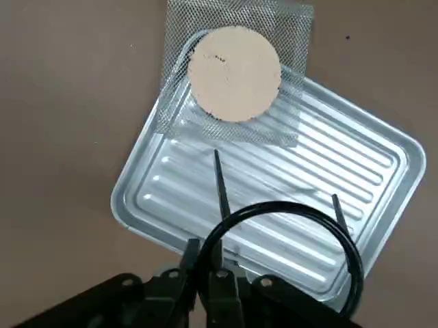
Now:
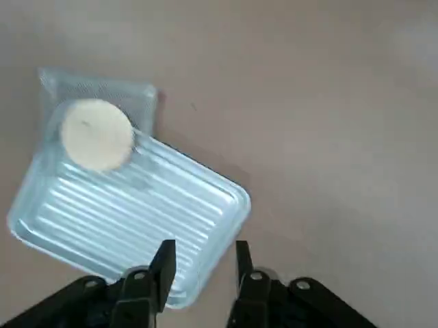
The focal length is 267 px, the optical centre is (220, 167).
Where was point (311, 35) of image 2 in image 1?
out of view
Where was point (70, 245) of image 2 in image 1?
[183, 231]
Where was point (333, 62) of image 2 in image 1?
out of view
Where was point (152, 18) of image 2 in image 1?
out of view
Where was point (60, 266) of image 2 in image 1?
[166, 263]
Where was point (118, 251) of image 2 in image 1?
[247, 237]
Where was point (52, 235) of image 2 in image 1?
[159, 217]
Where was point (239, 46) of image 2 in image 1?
out of view
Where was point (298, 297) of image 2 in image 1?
on the gripper
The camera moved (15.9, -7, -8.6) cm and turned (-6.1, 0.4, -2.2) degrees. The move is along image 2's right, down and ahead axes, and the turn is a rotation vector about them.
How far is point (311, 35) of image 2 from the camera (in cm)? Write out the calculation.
Same point in image 1: out of view, so can't triangulate
Depth by eye: about 31.4 cm
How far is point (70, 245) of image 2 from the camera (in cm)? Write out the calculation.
Same point in image 1: (183, 231)
Lens distortion: small
Without the rotation = (183, 231) rotated by (6.1, -0.4, 2.2) degrees = (180, 200)
Disparity in x = 180 - 70 = 110 px
Pixels from centre = 180 - 220 = -40 px
Depth = (focal length * move right - pixels from centre * move ahead) / disparity = (267 * 15.9 - (-40) * (-8.6)) / 110 = (4245.3 - 344) / 110 = 3901.3 / 110 = 35.5 cm
